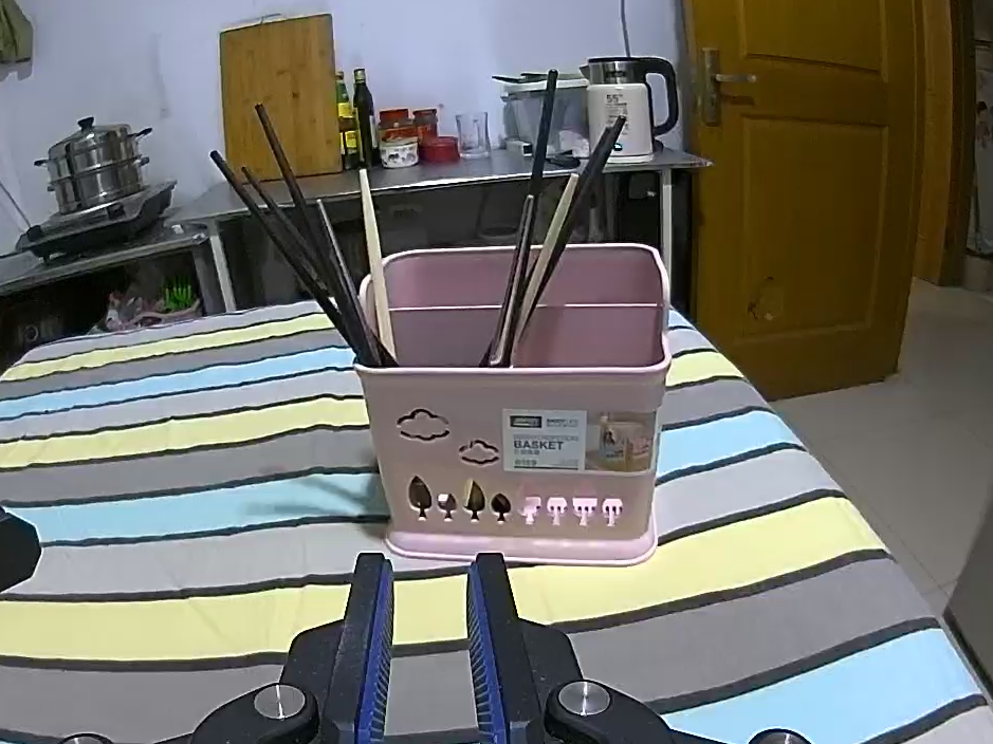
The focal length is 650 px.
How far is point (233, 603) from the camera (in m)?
0.321
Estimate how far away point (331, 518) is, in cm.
37.8
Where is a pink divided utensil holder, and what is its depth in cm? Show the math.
Position in the image: (536, 458)
Edges: (366, 404), (660, 404)
Apparent span = 660 - 366 = 294 px
Physical span ≈ 13.5 cm
Distance from the camera = focal length * physical span / apparent span = 650 * 13.5 / 294 = 29.8 cm
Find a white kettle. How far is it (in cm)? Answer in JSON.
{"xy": [619, 90], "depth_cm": 120.8}
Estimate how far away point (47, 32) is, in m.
1.389
